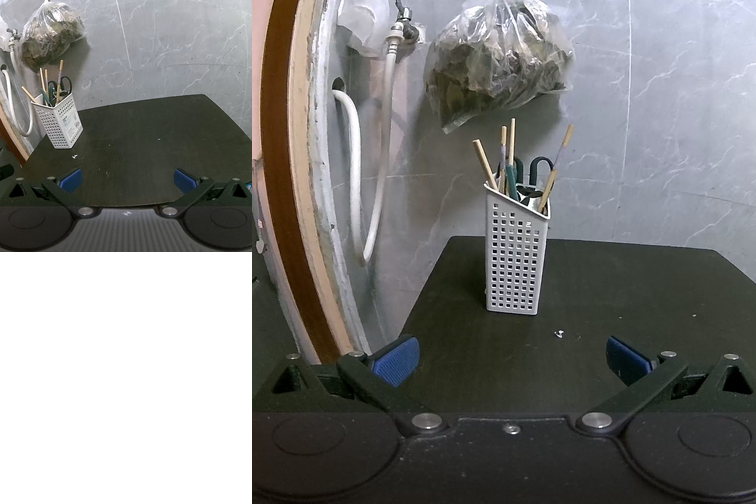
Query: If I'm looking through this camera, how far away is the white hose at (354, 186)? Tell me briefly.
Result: The white hose at (354, 186) sits 16.7 in from the camera.
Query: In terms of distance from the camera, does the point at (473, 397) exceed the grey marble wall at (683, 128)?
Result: No
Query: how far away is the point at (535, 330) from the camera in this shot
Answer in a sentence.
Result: The point at (535, 330) has a depth from the camera of 14.3 in.
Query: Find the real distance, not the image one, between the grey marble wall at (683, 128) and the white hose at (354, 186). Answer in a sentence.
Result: The distance separating the grey marble wall at (683, 128) and the white hose at (354, 186) is roughly 27.1 in.
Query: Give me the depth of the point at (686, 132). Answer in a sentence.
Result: From where the picture was taken, the point at (686, 132) is about 21.2 in away.
